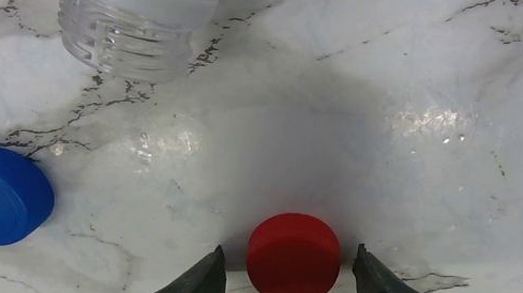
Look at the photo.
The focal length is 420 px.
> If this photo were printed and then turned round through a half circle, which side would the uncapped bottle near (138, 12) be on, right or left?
right
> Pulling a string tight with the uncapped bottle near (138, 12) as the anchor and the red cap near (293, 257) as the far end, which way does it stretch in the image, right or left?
right
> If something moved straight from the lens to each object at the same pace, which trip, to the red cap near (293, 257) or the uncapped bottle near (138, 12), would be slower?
the red cap
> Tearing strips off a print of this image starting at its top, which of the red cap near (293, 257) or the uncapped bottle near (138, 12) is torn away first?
the uncapped bottle
